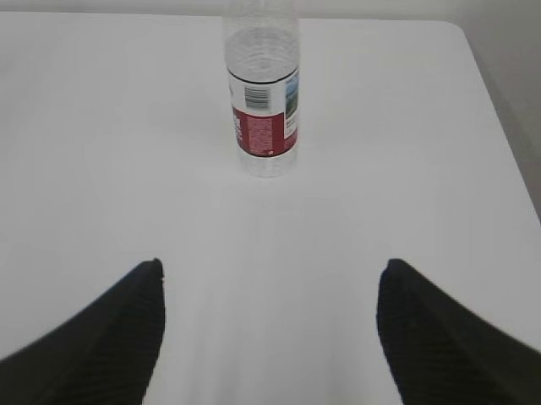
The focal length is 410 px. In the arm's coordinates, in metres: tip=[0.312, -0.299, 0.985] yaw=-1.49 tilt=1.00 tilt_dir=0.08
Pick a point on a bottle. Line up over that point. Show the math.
Bottle: pixel (263, 101)
Where the gripper would land: (264, 385)
Gap right in the picture ≈ 0.001 m
Gap up in the picture ≈ 0.207 m
Picture right, in the arm's axes = (cos(yaw), sin(yaw)) = (cos(-1.49), sin(-1.49)) = (0.081, -0.997)
Picture up, in the arm's axes = (-sin(yaw), cos(yaw)) = (0.997, 0.081)
Move = gap right * picture right + gap up * picture up = 0.001 * (0.081, -0.997) + 0.207 * (0.997, 0.081) = (0.206, 0.016) m
Goal = tip + move = (0.312, -0.299) + (0.206, 0.016) = (0.518, -0.283) m
Distance to move = sqrt(0.206^2 + 0.016^2) = 0.207 m
Already lined up (within 0.02 m)? 0.207 >= 0.02, so no
